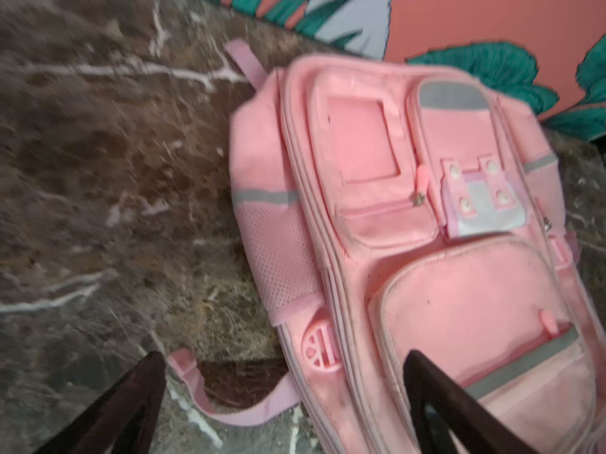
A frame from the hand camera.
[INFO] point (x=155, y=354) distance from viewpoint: 3.4 inches
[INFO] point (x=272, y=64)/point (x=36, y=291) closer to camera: Point (x=36, y=291)
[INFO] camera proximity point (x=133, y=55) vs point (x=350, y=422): Point (x=350, y=422)
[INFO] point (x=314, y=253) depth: 8.3 inches
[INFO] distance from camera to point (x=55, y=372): 5.7 inches
